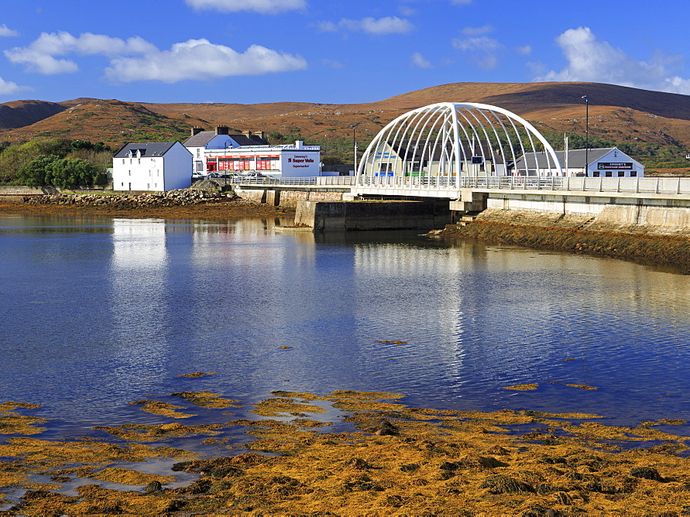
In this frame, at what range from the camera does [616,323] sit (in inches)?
995

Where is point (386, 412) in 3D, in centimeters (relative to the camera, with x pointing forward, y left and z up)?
(1556, -82, -301)

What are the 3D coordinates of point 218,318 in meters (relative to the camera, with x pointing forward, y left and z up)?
(27.07, 4.27, -2.03)

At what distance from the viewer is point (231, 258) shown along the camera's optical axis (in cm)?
4643

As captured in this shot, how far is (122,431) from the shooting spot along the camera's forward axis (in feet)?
47.1

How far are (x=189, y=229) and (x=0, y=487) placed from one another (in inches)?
2324

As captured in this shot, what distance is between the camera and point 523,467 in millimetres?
11736

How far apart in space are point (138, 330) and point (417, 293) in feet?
39.9

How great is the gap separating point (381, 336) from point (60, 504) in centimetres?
1399

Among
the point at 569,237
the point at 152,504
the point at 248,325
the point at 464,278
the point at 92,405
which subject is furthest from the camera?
the point at 569,237

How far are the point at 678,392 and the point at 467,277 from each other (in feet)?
66.8

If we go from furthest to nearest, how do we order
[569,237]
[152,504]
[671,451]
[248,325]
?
[569,237] > [248,325] > [671,451] > [152,504]

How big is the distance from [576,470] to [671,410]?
506 cm

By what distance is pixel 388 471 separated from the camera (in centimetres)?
1180

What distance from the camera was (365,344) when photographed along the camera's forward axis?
22.6 m

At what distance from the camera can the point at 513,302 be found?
98.3 ft

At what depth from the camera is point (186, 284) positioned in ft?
117

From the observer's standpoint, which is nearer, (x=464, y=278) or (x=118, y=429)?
(x=118, y=429)

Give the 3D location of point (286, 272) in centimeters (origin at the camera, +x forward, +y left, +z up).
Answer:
(3959, 288, -71)

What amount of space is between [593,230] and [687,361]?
1149 inches

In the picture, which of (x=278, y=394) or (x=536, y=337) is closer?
(x=278, y=394)

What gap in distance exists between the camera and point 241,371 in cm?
1937
